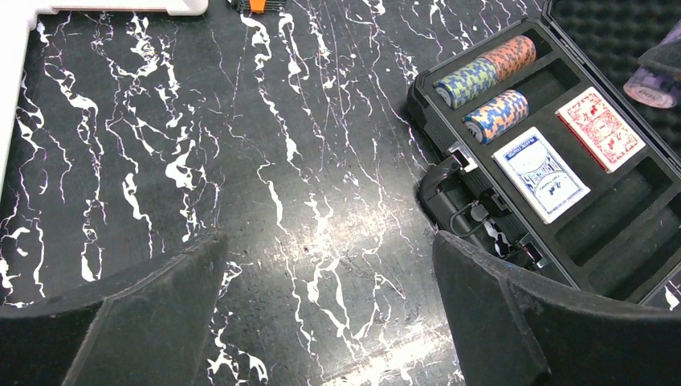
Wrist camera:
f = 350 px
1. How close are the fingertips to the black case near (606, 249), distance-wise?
Looks like 36.9 cm.
